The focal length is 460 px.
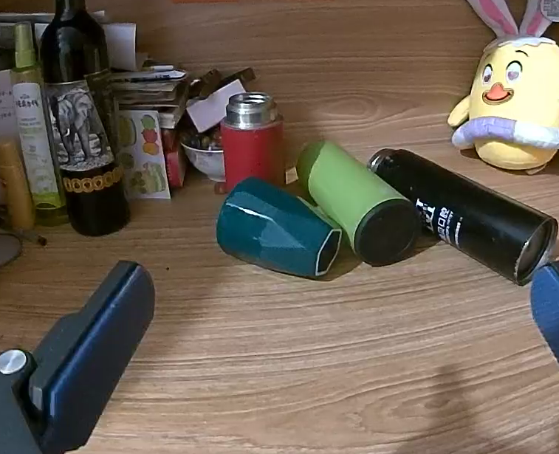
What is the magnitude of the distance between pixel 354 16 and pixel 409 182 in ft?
0.843

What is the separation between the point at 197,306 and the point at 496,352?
0.744 ft

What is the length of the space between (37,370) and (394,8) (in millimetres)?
584

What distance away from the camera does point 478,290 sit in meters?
0.349

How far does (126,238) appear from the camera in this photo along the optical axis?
0.444 metres

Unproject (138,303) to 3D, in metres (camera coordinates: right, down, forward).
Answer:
(-0.034, 0.019, 0.105)

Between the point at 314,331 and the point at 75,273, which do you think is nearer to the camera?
the point at 314,331

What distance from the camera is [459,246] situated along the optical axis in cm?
38.0

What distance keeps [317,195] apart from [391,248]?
102mm

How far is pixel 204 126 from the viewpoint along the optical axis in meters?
0.509

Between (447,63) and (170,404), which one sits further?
(447,63)

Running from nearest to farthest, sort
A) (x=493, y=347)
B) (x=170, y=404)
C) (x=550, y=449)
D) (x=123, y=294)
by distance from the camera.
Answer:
(x=123, y=294), (x=550, y=449), (x=170, y=404), (x=493, y=347)

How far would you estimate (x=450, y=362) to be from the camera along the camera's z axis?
0.944ft

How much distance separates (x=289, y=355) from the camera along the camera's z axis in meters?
0.309

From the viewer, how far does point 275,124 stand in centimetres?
40.7

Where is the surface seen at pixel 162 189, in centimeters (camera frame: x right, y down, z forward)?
(-13.4, -3.9, 50.7)

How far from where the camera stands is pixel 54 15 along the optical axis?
13.73 inches

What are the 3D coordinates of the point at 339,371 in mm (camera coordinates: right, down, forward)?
(37, 98, 293)

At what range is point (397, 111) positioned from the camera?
1.988ft

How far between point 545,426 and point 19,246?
475 millimetres

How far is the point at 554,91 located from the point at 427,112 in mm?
200

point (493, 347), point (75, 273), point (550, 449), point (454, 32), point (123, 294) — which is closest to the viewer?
point (123, 294)

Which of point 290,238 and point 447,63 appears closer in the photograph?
point 290,238
